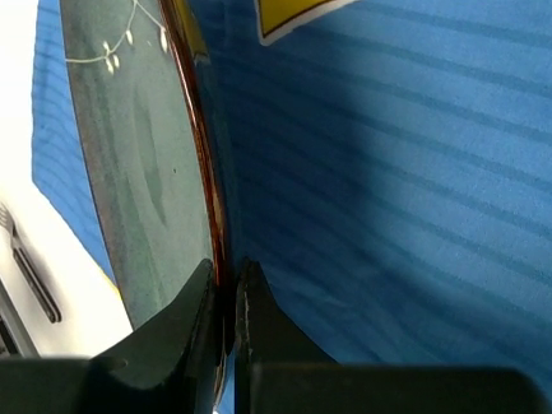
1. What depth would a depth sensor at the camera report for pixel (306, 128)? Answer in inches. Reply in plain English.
It's 7.5 inches away.
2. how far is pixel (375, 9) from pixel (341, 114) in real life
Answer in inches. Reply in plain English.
They're about 1.4 inches apart.
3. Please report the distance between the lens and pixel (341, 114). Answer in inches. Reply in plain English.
Close to 7.0 inches.
